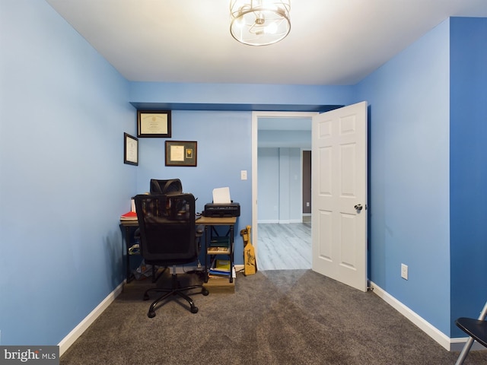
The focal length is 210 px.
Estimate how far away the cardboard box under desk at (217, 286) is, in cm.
219.1
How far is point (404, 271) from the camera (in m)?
1.830
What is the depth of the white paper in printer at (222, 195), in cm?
255.5
